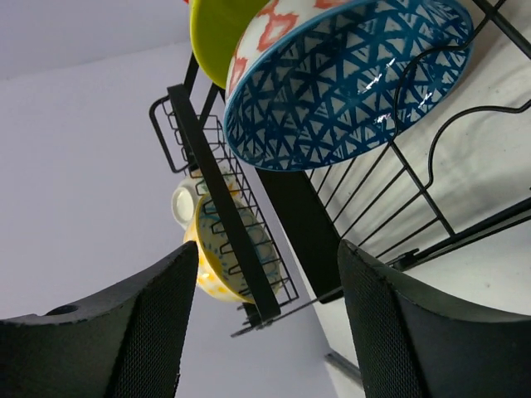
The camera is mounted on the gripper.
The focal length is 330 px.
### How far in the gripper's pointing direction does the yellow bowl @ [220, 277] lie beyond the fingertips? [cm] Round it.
Around 5 centimetres

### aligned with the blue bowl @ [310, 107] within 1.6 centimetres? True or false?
False

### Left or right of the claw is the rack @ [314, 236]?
Right

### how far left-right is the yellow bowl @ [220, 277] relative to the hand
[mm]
Left 42 millimetres

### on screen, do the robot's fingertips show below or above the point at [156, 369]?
Above

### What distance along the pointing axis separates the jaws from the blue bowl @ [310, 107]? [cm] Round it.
Around 9 centimetres

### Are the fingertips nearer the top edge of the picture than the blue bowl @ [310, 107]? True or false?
False

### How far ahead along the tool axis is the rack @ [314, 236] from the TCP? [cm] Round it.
Around 10 centimetres

